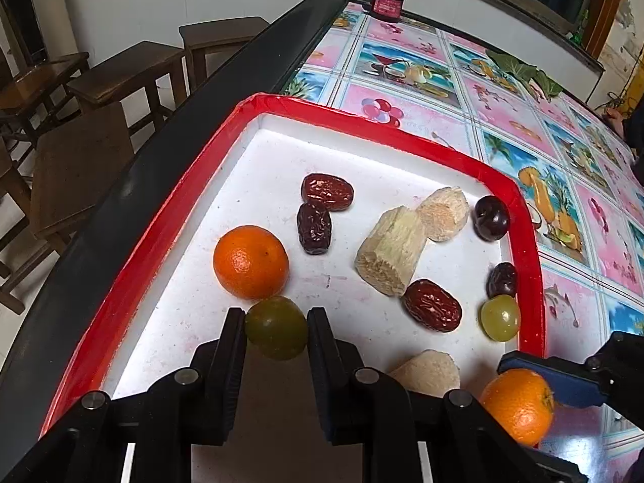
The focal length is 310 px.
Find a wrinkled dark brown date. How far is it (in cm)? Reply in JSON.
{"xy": [427, 303], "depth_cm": 13.1}
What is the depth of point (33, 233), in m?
0.486
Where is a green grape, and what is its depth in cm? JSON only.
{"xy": [500, 314], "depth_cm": 12.8}
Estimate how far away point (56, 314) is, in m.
0.137
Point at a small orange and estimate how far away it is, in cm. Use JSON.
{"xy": [250, 259], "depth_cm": 12.9}
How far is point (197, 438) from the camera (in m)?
0.064
